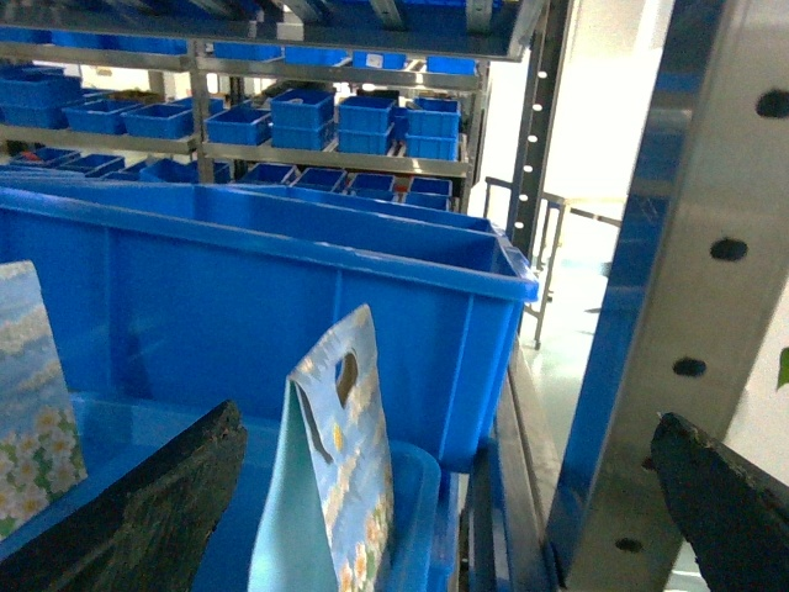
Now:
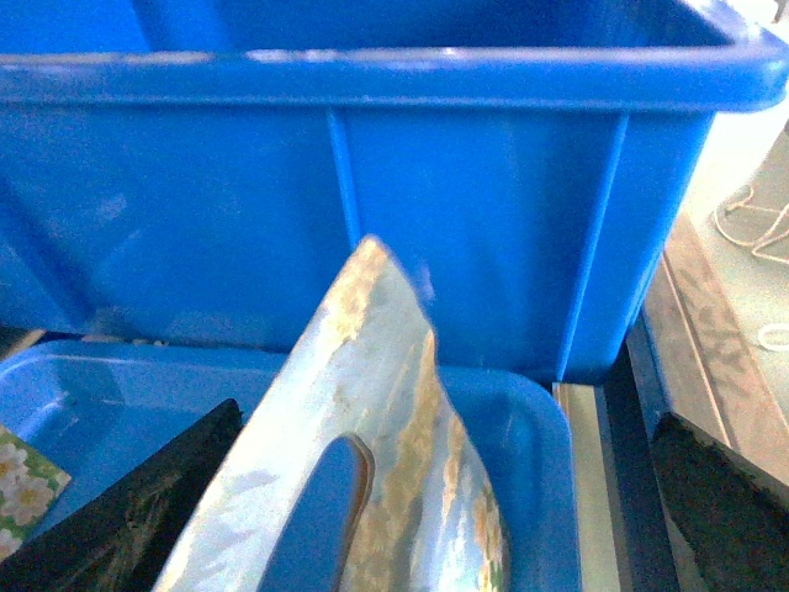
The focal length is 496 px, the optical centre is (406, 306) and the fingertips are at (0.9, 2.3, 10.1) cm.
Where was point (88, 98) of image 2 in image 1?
[200, 239]
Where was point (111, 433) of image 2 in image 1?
[110, 463]
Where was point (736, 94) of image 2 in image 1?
[517, 294]
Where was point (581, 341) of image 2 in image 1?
[452, 430]
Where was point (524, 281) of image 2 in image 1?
[423, 386]
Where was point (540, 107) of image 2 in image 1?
[435, 286]
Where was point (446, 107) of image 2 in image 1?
[394, 280]
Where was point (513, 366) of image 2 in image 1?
[412, 445]
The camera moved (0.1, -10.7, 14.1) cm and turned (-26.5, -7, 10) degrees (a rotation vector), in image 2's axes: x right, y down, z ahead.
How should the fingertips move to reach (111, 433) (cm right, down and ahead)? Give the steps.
Same point in image 1: (110, 463)
Lens distortion: small
With the camera's turn undone = (110, 463) rotated by (26.5, 7, -10) degrees = (209, 265)
Disparity in y = 265 - 433 = -168 px
Pixels from centre = 265 - 306 = -41 px
Depth = (focal length × move down - pixels from centre × move ahead) / disparity = (496 × (-10.7) - (-41) × 14.1) / (-168) = (-5307.2 - (-578.1)) / (-168) = -4729.1 / (-168) = 28.1 cm
Right of the camera ≈ -16.9 cm
Down from the camera ≈ 7.3 cm
From the fingertips = (right, down, depth) - fingertips = (-16.9, 7.3, 28.1) - (0.9, 2.3, 10.1) = (-17.8, 5.0, 18.0) cm
Between the fingers? no
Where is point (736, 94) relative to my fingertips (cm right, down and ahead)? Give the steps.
Same point in image 1: (517, 294)
Lens distortion: small
With the camera's turn undone = (517, 294) rotated by (26.5, 7, -10) degrees = (578, 8)
Disparity in x = 578 - 736 = -158 px
Pixels from centre = 578 - 406 = 172 px
Depth = (focal length × move right - pixels from centre × move ahead) / disparity = (496 × 0.1 - 172 × 14.1) / (-158) = (49.6 - 2425.2) / (-158) = -2375.6 / (-158) = 15.0 cm
Right of the camera = (x - centre x) × depth / focal length = (736 - 406) × 15.0 / 496 = 10.0 cm
Down from the camera = (y - centre y) × depth / focal length = (94 - 306) × 15.0 / 496 = -6.4 cm
From the fingertips = (right, down, depth) - fingertips = (10.0, -6.4, 15.0) - (0.9, 2.3, 10.1) = (9.1, -8.7, 4.9) cm
Between the fingers? no
